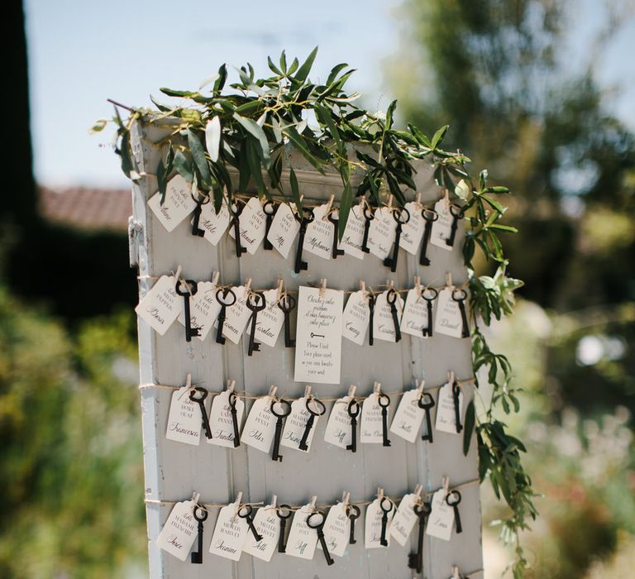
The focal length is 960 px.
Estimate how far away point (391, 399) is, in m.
1.45
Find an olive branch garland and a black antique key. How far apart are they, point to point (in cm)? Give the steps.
Olive branch garland: at (390, 171), depth ≈ 143.5 cm
Black antique key: at (422, 519), depth ≈ 145.9 cm
Offset across the image ≈ 52.7 cm
Depth offset = 145.9 − 143.5 = 2.4 cm
Distance = √(offset across the image² + depth offset²) = √(52.7² + 2.4²) = 52.8 cm
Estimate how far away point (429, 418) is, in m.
1.47
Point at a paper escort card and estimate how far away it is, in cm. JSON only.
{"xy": [318, 336], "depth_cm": 139.0}
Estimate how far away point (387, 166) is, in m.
1.44
